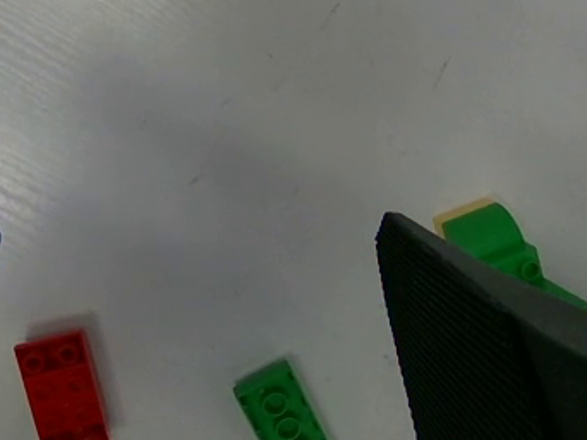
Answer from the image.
Quick sanity check: is the red brick closer than 11 cm to the end effector tips?
=> No
